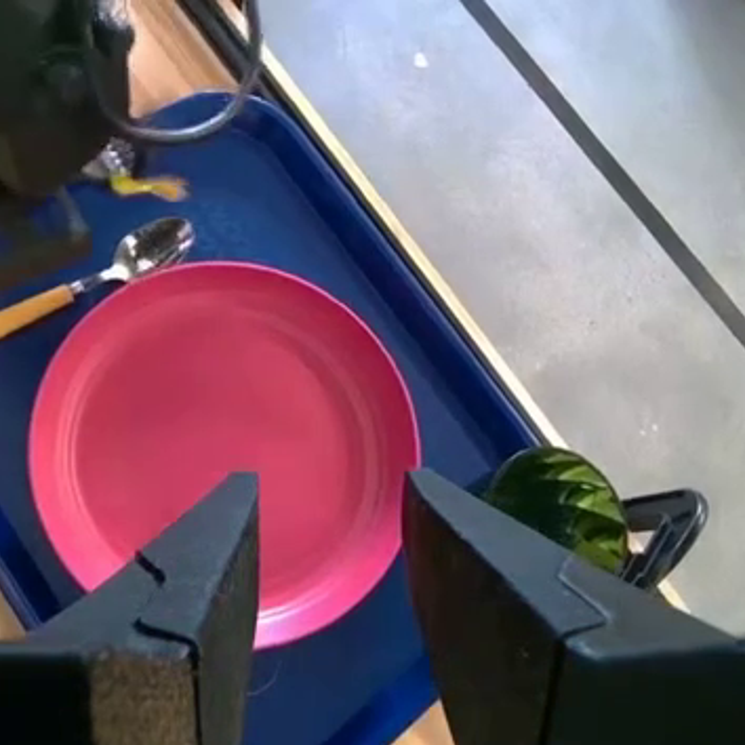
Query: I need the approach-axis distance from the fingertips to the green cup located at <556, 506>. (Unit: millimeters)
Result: 251 millimeters
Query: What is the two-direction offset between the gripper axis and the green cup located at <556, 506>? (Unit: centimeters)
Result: Right 15.3 centimeters / down 15.2 centimeters
